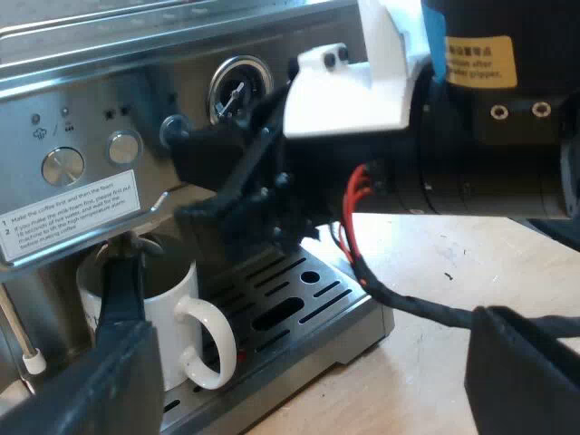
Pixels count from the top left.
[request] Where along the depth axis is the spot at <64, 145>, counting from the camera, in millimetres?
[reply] 249 mm.
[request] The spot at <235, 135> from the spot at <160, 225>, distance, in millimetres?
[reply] 181 mm.
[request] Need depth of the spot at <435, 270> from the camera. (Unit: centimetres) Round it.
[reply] 63 cm.
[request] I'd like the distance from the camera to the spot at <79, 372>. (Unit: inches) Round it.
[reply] 4 in.
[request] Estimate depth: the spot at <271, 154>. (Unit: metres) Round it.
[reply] 0.21 m.
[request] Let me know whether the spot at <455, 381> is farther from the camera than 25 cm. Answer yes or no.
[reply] Yes.
